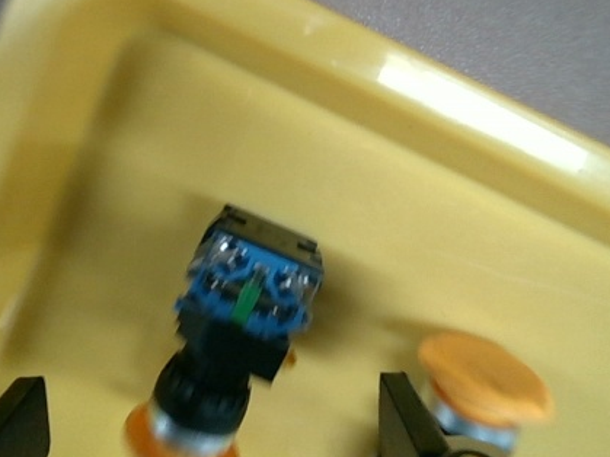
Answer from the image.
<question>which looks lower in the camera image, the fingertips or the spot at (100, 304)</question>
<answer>The fingertips</answer>
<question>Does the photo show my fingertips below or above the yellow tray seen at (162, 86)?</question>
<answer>Below</answer>
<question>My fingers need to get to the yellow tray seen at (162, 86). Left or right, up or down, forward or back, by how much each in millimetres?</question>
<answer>16 mm to the left, then 87 mm up, then 20 mm forward</answer>
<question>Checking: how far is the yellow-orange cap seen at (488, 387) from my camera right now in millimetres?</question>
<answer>158 mm</answer>
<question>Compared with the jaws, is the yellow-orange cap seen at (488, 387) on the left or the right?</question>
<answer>Right</answer>
